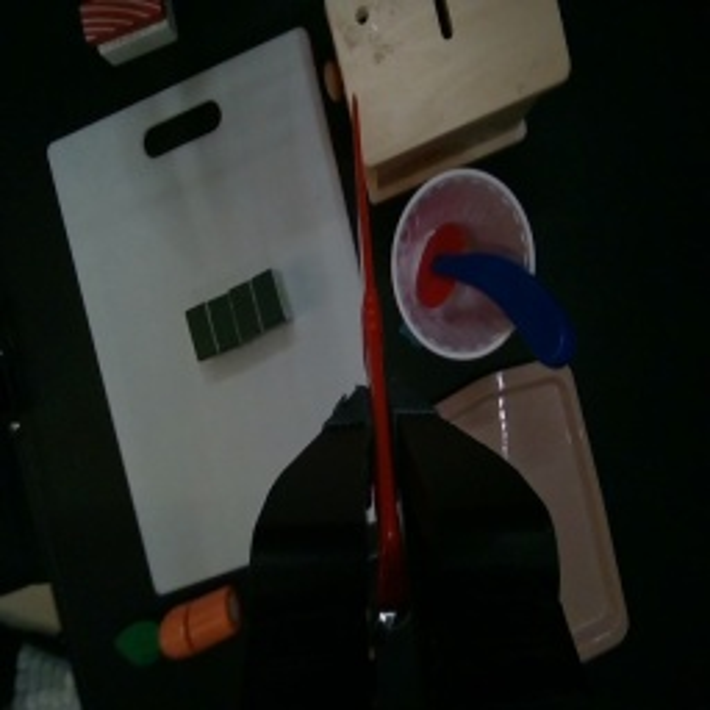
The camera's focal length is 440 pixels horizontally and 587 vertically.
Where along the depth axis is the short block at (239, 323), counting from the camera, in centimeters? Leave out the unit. 37
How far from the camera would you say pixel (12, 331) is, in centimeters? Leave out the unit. 42
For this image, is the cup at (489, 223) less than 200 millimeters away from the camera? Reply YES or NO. NO
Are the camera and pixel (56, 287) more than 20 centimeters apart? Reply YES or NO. YES
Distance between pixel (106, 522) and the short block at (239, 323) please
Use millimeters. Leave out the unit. 202
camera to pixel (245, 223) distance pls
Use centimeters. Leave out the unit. 41
